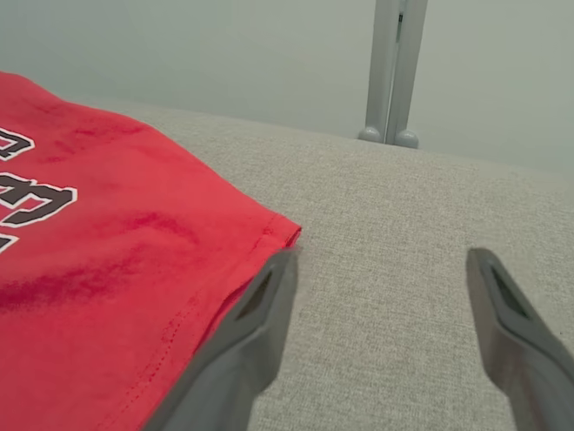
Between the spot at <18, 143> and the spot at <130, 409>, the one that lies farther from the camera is the spot at <18, 143>.
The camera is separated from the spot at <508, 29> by 0.537 m.
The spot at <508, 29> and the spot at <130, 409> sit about 0.606 m from each other.
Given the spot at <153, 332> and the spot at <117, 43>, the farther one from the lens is the spot at <117, 43>.
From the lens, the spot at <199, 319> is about 0.201 m away.
